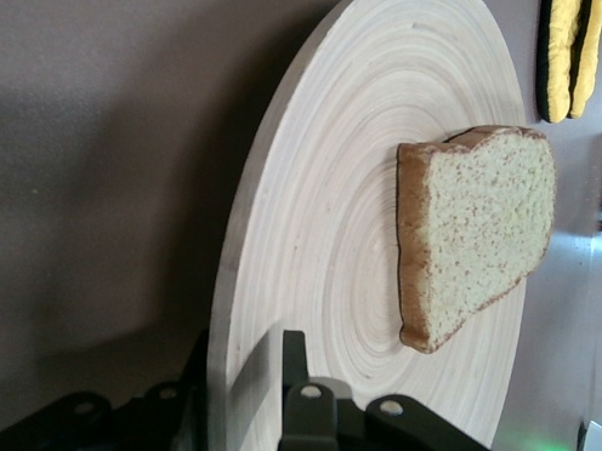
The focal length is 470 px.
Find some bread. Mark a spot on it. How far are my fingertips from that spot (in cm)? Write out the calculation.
Where the fingertips would meet: pixel (252, 375), depth ≈ 16.4 cm
Bread: pixel (476, 198), depth ≈ 26.9 cm
Ahead = object depth − fingertip depth = 26.9 − 16.4 = 10.5 cm
Right of the fingertips ≈ 12.2 cm
Down from the fingertips ≈ -6.2 cm
Total distance = √(ahead² + right² + down²) = √(10.5² + 12.2² + (-6.2)²) = 17.2 cm
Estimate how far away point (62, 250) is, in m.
0.136
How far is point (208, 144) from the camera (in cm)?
17.3
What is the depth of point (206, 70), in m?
0.170
